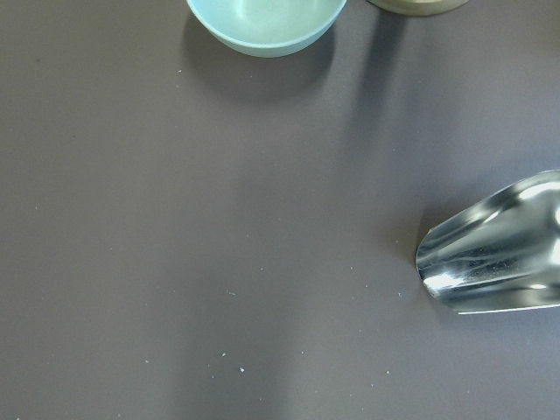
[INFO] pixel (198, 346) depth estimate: 33.4 centimeters
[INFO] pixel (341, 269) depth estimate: 33.4 centimeters
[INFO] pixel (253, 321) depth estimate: 33.3 centimeters
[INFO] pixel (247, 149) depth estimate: 34.8 centimeters
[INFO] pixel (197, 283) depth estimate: 33.9 centimeters
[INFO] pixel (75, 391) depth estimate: 33.5 centimeters
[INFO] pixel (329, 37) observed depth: 35.4 centimeters
